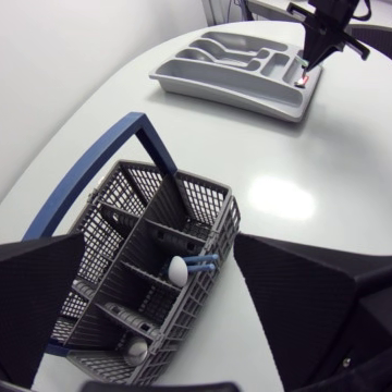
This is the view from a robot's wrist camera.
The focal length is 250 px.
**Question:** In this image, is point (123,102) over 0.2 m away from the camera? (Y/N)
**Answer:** Y

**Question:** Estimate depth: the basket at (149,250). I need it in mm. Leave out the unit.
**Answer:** 267

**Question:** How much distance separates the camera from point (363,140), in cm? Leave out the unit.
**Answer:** 37.9

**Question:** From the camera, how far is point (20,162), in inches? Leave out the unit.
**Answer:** 20.5

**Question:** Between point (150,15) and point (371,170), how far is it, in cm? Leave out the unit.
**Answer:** 91.3

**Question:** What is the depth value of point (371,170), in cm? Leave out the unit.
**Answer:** 34.5

